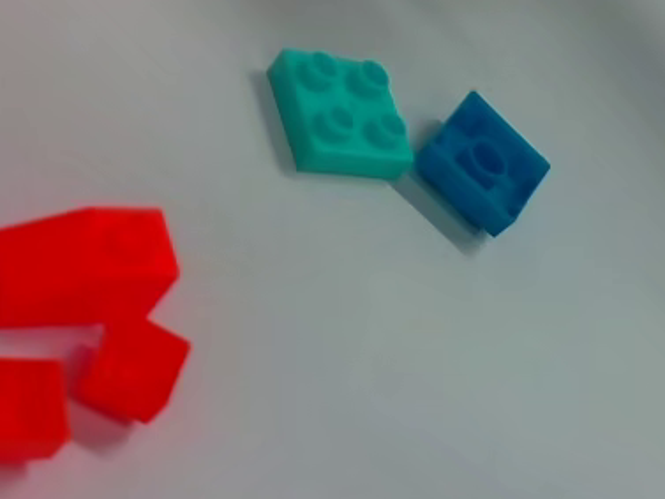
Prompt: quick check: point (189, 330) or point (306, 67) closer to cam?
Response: point (189, 330)

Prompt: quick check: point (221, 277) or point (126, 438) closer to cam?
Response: point (126, 438)

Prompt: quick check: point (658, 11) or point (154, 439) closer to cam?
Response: point (154, 439)

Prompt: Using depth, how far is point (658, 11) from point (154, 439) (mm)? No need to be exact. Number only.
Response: 294

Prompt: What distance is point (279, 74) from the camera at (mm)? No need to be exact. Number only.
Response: 276

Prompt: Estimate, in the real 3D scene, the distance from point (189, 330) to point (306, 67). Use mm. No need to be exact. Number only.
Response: 81

